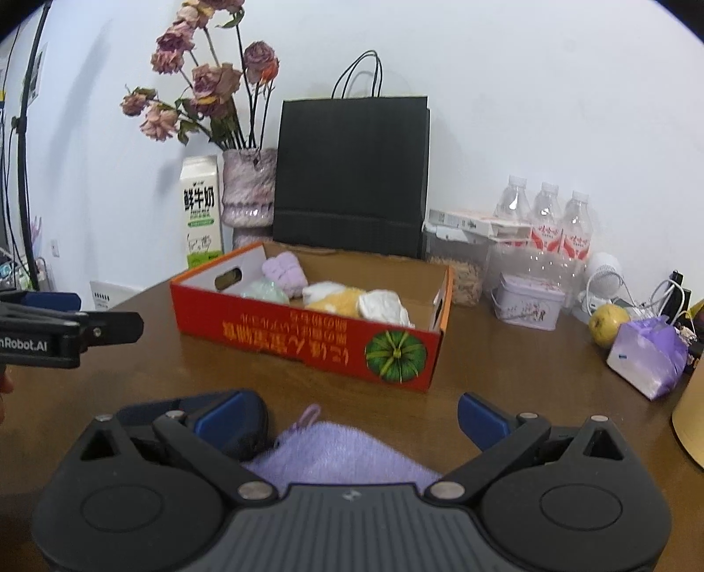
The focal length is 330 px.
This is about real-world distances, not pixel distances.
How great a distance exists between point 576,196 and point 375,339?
18.17 inches

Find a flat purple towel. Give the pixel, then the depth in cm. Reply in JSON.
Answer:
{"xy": [343, 458], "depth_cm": 19.1}

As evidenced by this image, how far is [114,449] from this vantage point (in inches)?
2.44

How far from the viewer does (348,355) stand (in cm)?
32.0

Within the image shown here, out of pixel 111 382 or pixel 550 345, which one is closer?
pixel 111 382

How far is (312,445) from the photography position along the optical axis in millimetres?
201

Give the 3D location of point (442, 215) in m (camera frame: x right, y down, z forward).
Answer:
(0.141, -0.161, 0.486)

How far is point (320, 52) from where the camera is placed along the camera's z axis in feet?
1.611

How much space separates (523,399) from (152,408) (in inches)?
13.94

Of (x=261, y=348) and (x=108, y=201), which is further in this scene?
(x=108, y=201)

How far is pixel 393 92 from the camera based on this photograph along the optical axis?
0.498 m

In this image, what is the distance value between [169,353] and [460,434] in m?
0.332

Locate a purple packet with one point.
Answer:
(647, 359)

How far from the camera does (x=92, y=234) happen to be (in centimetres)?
90.6

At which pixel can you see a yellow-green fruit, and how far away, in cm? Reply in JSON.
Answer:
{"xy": [610, 324], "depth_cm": 37.2}

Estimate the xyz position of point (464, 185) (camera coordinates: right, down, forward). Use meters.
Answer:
(0.201, -0.240, 0.534)

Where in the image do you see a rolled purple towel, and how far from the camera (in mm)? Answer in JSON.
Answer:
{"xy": [286, 271], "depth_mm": 487}

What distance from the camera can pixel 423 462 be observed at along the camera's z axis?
0.773 ft

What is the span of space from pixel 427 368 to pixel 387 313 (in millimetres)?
83

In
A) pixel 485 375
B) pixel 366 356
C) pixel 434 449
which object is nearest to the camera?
pixel 434 449

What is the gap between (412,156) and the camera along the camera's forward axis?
1.423ft

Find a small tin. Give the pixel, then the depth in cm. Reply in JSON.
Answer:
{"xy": [528, 304], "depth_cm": 44.7}

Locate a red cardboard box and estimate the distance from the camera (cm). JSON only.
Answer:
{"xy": [308, 335], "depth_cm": 32.4}
